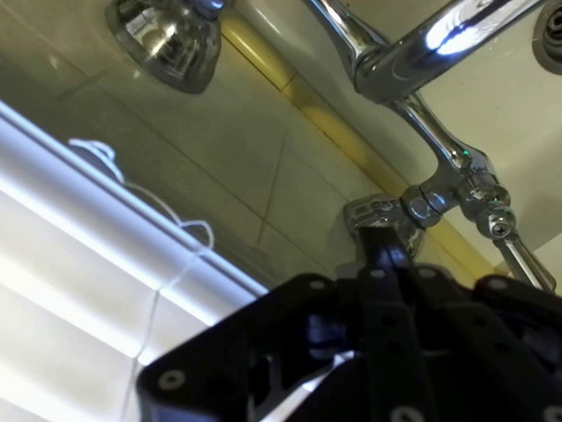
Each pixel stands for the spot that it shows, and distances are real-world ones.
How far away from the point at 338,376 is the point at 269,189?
184 mm

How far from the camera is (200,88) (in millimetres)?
271

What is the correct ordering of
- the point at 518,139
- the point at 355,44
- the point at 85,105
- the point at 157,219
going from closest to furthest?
1. the point at 157,219
2. the point at 85,105
3. the point at 355,44
4. the point at 518,139

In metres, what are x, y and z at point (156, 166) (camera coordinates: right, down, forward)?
(-0.057, -0.020, 0.198)

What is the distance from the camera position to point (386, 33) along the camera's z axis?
20.58 inches

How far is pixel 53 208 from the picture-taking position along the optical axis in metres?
0.113

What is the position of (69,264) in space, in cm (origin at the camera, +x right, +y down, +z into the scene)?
(-5.8, 1.5, 12.0)

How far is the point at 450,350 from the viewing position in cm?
9.6

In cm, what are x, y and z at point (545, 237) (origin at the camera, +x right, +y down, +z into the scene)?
(31.5, 3.2, 49.9)

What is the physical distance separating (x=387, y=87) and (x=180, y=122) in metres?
0.115

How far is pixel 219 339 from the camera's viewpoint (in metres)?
0.098

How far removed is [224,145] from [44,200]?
0.156 m

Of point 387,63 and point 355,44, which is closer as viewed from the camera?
point 387,63

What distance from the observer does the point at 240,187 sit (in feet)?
0.797

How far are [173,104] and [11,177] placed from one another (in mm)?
148

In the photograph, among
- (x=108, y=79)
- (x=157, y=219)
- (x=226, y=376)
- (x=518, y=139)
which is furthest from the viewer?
(x=518, y=139)

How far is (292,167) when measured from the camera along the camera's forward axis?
0.314 meters

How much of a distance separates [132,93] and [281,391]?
0.173 metres

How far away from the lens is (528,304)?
0.108 metres

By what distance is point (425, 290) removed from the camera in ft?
0.386

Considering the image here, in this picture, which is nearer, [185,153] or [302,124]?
[185,153]

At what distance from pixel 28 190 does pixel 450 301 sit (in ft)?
0.360

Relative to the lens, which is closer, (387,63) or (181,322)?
(181,322)
